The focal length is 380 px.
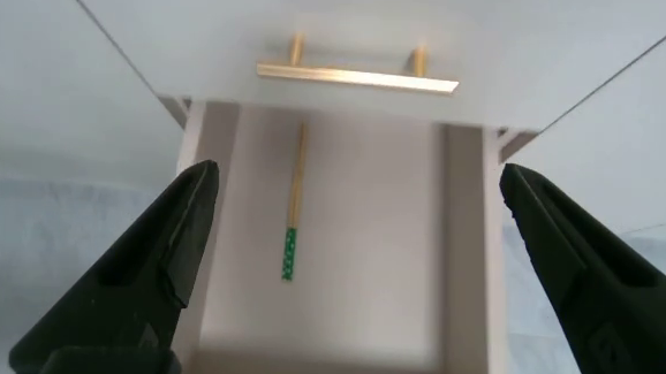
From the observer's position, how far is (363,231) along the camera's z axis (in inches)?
21.78

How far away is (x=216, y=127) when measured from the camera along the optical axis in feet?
1.58

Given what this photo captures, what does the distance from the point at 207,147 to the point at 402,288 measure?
32.5 centimetres

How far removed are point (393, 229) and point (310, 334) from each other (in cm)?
18.8

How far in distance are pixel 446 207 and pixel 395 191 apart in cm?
7.7

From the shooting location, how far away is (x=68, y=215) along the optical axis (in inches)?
35.40

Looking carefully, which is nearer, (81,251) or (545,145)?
(545,145)

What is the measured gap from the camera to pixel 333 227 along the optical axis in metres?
0.56

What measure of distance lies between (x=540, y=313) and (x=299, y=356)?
0.65 m

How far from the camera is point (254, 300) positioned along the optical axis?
531mm

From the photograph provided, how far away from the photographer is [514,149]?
0.43 metres

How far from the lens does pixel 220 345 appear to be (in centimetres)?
51.7

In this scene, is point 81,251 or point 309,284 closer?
point 309,284

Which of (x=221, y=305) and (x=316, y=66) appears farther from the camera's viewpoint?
(x=221, y=305)

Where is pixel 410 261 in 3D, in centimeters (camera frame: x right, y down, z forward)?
(11.2, 10.8, 54.1)

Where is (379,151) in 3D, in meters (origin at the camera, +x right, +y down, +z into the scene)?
(0.071, -0.054, 0.574)

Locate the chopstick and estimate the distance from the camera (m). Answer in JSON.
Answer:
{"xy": [293, 204], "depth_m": 0.563}

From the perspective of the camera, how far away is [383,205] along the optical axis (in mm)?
560
